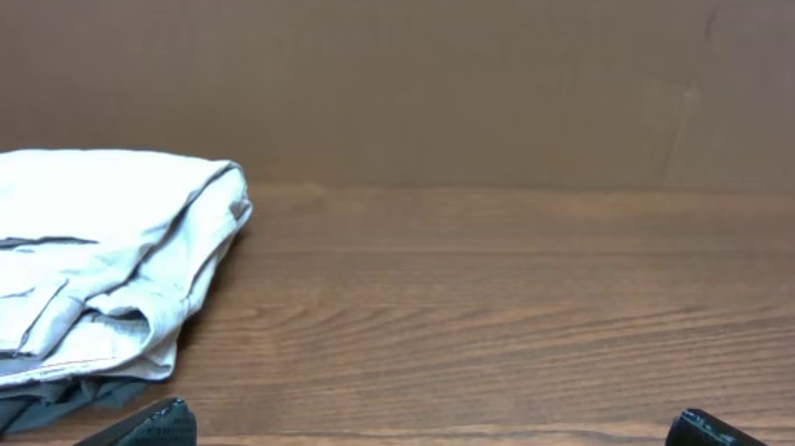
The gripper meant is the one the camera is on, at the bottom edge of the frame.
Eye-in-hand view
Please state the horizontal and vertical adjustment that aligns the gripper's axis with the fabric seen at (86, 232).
0.247 m left, 0.072 m down

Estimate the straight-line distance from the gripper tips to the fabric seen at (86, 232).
roughly 0.359 m

